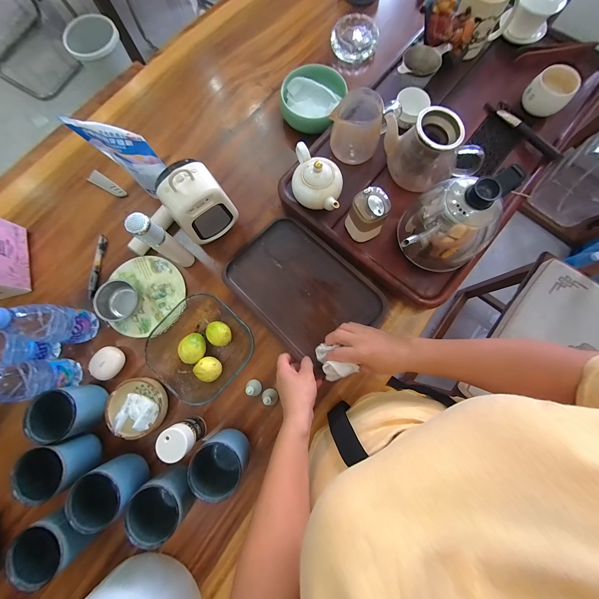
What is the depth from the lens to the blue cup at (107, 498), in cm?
41.7
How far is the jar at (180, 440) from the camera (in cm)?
43.0
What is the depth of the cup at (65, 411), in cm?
44.5
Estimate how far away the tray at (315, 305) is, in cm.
49.1
